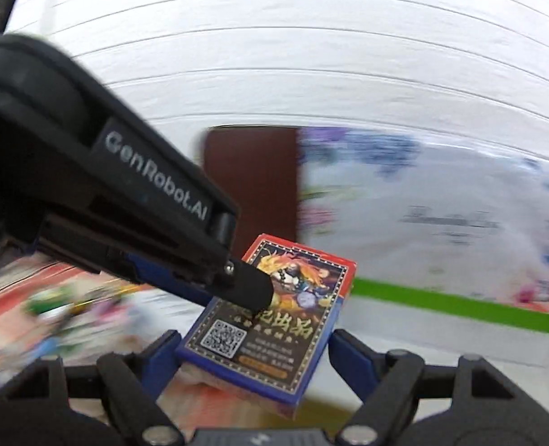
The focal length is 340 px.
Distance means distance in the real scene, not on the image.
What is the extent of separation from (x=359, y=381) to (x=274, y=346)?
0.035 meters

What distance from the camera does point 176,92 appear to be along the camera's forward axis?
503 mm

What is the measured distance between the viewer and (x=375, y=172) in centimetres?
46.7

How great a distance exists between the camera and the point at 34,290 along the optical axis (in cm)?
41.1

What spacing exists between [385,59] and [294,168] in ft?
0.756

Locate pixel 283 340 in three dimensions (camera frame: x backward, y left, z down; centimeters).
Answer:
(-12.3, -0.4, 4.5)

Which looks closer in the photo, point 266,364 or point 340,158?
point 266,364

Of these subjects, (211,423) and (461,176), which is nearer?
(211,423)

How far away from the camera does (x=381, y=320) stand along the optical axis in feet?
1.166

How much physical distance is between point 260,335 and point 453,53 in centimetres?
54.3

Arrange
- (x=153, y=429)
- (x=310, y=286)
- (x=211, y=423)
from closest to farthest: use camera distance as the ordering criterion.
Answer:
1. (x=153, y=429)
2. (x=310, y=286)
3. (x=211, y=423)

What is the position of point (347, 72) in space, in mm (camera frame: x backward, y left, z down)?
(-470, -112, -231)

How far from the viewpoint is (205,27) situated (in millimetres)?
479

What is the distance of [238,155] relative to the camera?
49.3 centimetres

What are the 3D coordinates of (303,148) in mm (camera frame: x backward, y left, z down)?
(-476, -42, -108)

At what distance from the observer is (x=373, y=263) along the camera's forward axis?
1.600 feet

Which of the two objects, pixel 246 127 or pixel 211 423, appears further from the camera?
pixel 246 127

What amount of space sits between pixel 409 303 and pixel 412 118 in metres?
0.287

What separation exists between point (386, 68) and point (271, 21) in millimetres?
192

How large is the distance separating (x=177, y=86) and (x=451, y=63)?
0.443 meters

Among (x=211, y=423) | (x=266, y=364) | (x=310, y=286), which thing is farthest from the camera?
(x=211, y=423)

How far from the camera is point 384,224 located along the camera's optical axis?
1.563 ft

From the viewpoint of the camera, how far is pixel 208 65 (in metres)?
0.491
